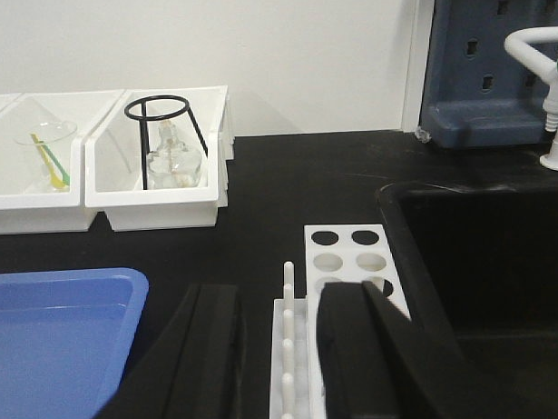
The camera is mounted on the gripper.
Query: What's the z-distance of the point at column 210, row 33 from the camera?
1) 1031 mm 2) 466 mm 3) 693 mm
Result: 3) 693 mm
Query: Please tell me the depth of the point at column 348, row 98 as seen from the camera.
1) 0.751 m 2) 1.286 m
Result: 1) 0.751 m
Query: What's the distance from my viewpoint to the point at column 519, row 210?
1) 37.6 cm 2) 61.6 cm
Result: 2) 61.6 cm
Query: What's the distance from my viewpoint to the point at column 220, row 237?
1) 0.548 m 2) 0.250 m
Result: 1) 0.548 m
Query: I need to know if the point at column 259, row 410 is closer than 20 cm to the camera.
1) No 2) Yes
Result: 1) No
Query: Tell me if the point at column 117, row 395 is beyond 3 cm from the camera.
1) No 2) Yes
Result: 2) Yes
